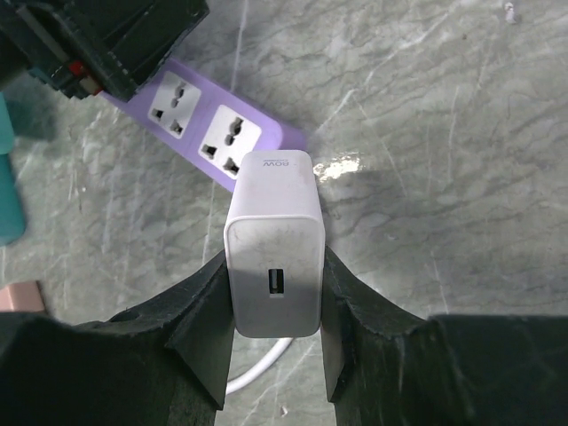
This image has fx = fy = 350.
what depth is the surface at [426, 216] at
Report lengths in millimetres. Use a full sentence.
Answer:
The surface at [426, 216] has a depth from the camera of 188 mm.
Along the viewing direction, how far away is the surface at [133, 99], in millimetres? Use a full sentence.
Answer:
The surface at [133, 99] appears at a camera distance of 234 mm.
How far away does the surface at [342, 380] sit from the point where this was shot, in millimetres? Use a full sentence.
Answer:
Looking through the camera, the surface at [342, 380] is about 73 mm away.
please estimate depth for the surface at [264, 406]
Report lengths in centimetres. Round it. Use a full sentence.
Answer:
The surface at [264, 406] is at a depth of 23 cm.
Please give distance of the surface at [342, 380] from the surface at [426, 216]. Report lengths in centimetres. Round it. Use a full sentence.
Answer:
The estimated distance from the surface at [426, 216] to the surface at [342, 380] is 13 cm.
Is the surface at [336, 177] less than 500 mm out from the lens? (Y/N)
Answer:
Y
